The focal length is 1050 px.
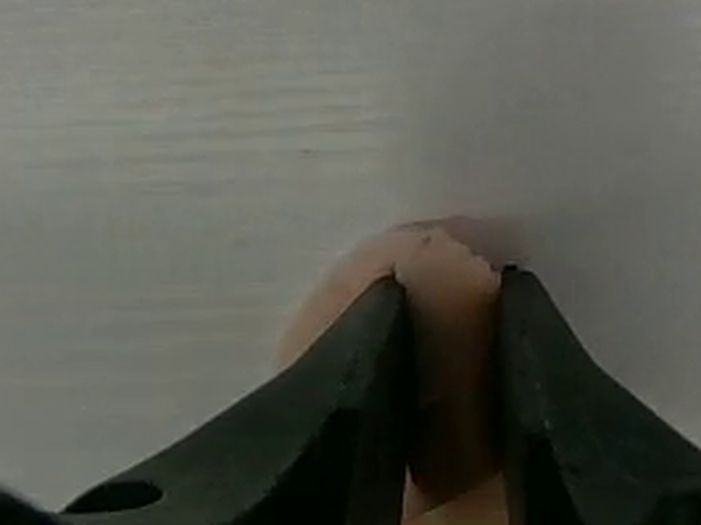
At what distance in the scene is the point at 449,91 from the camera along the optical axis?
148mm

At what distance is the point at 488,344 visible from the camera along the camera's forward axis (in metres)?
0.138

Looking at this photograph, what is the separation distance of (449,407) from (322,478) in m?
0.059

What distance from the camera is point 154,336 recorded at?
0.177 metres

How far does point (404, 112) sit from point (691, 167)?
0.042m

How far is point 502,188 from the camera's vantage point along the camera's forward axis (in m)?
0.153

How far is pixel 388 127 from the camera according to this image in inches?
5.98

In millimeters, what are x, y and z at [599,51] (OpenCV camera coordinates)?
(35, -29, 140)

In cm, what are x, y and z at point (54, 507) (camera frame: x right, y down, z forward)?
(-5.1, 4.3, 19.7)

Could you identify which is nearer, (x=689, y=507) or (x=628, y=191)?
(x=689, y=507)

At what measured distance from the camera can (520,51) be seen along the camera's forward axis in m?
0.143

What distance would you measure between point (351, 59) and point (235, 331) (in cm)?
5.0

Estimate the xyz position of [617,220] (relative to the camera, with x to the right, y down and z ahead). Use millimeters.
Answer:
(40, -6, 151)

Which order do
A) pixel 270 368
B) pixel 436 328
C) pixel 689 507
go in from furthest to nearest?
1. pixel 270 368
2. pixel 436 328
3. pixel 689 507

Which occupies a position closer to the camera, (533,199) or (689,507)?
(689,507)

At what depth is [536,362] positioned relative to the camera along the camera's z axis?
4.18 inches

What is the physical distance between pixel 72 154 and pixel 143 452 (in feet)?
0.178

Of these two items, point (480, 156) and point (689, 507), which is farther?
point (480, 156)

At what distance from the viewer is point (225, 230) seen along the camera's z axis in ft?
0.542

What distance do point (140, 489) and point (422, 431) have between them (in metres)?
0.065

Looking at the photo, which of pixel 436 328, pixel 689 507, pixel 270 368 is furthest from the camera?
pixel 270 368

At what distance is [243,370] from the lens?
0.176 m

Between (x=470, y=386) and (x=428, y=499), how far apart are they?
1.7cm
